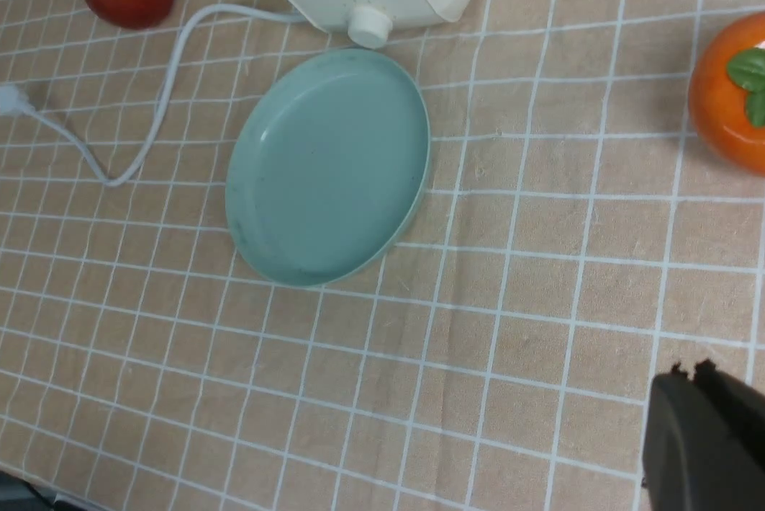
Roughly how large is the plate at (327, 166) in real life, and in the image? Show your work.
Actual size ≈ 18.5 cm
Edge pixels: (280, 283), (376, 52)
Size in the image = √((376 − 280)² + (283 − 52)²) = 250 px
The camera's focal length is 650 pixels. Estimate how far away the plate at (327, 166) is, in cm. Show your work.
Distance from the camera = focal length × actual size ÷ size in the image = 650 × 18.5 ÷ 250 = 48.1 cm
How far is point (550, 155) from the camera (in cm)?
42.7
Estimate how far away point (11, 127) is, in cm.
76.9
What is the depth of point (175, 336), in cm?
55.5
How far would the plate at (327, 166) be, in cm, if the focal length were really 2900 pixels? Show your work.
Distance from the camera = focal length × actual size ÷ size in the image = 2900 × 18.5 ÷ 250 = 214.6 cm
